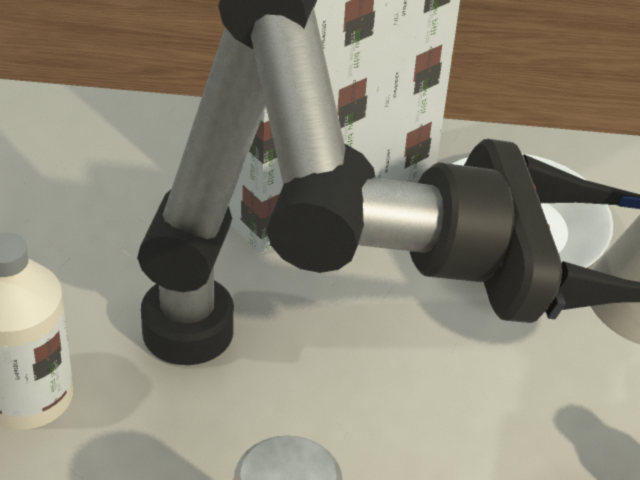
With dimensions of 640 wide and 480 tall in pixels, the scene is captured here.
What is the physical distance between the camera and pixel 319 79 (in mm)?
799

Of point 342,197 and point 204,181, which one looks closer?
point 342,197

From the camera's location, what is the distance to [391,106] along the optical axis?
112.0 cm

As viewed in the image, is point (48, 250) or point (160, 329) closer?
point (160, 329)

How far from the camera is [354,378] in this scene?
103.0 cm

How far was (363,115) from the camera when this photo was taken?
1103 millimetres

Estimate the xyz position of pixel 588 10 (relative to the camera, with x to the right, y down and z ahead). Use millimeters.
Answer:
(591, -505, 2956)

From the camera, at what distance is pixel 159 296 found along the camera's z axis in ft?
3.394

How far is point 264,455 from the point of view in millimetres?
821

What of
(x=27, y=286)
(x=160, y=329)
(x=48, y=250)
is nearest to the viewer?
(x=27, y=286)

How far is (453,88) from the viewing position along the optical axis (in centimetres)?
272.3

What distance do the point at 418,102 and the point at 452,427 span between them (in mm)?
293

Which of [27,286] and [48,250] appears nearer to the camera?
[27,286]

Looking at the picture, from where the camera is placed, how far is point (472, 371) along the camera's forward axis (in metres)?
1.041

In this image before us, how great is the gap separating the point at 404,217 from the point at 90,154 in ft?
1.588

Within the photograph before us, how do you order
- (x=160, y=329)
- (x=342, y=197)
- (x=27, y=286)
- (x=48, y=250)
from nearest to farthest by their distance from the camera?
1. (x=342, y=197)
2. (x=27, y=286)
3. (x=160, y=329)
4. (x=48, y=250)

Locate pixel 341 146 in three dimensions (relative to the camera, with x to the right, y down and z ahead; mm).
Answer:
(13, -56, 800)

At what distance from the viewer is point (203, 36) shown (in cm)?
281.2

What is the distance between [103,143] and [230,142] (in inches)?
14.24

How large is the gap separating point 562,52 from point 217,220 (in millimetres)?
2010

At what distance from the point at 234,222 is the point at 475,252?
0.372 metres

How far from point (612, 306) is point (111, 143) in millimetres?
520

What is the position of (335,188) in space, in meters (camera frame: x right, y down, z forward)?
(0.009, -0.030, 0.780)
